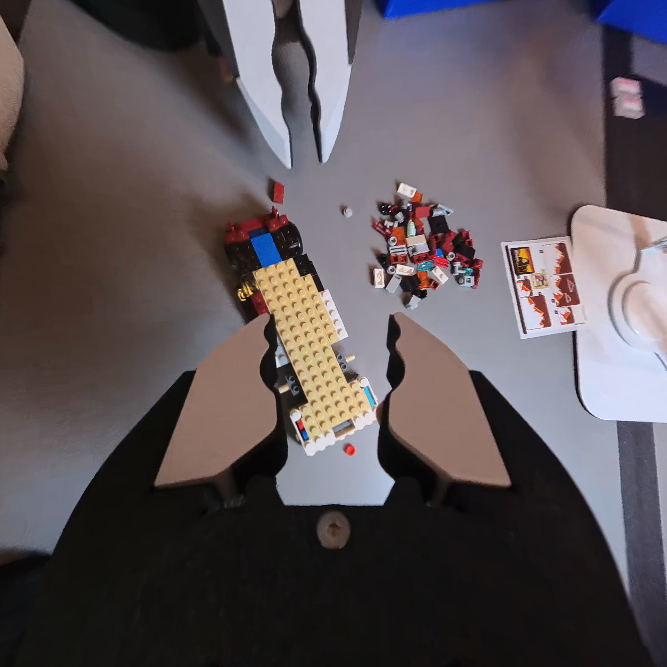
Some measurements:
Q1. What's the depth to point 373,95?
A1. 26.8 cm

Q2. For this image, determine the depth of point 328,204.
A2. 24.7 cm

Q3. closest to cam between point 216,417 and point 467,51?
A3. point 216,417

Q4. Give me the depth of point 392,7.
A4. 27.0 cm

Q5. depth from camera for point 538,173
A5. 30.0 cm

